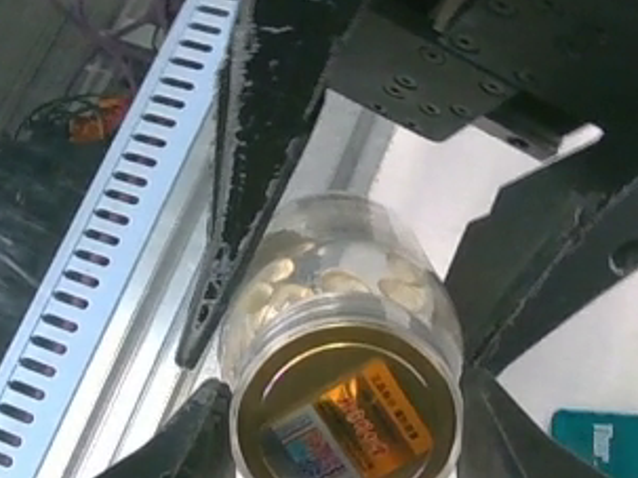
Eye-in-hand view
In this picture, how far from the camera is the slotted metal rail at (106,226)?
38.9cm
In this picture, how far from the camera is the point at (342,228)?
17.0cm
In this picture, how far from the camera is the point at (66,142)?
40.9cm
In this picture, how far from the camera is the point at (325,167)?
38.9cm
In this picture, how far from the camera is the point at (47,346)?
36.9cm
In this picture, how far from the camera is the point at (255,257)?
17.4cm
distance from camera to the point at (171,457)?
10.1cm
From where this photo was taken, how far away is the point at (116,121)?
41.1cm
